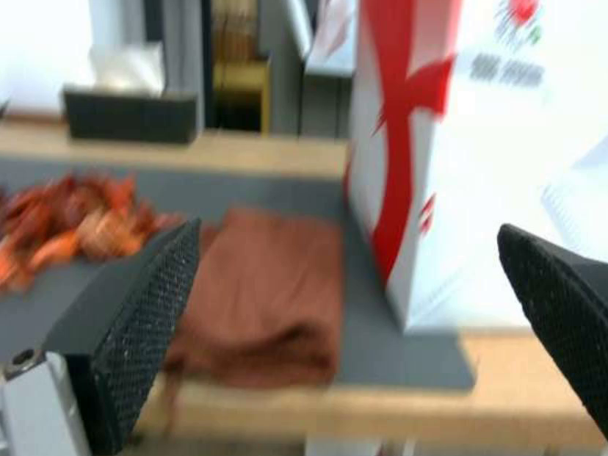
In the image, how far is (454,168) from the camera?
10.02 inches

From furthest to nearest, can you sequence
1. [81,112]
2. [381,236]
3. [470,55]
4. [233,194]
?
[81,112], [233,194], [381,236], [470,55]

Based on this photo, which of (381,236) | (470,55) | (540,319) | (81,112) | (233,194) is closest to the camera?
(540,319)

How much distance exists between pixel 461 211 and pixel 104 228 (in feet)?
1.077

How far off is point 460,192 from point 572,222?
0.108 m

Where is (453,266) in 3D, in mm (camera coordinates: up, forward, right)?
(-23, 280, 118)

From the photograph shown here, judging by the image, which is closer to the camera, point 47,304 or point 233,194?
point 47,304

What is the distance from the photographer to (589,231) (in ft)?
0.944

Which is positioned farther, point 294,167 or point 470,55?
point 294,167

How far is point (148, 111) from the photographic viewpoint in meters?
0.716

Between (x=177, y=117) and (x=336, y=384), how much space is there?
0.602 metres

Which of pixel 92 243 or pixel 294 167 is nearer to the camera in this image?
pixel 92 243

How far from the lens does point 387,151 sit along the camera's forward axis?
319 millimetres

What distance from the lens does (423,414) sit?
251mm

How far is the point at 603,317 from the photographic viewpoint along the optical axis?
7.9cm

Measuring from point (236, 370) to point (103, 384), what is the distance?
0.599ft

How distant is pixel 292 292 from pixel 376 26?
20.2 cm

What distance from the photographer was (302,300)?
0.941ft

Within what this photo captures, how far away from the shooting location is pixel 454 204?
263mm

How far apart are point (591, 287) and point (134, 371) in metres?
0.108

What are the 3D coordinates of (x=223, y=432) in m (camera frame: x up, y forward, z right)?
(-0.106, 0.253, -0.055)

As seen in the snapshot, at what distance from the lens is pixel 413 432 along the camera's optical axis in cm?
25.5

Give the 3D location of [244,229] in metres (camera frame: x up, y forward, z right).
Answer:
(-0.001, 0.379, -0.062)
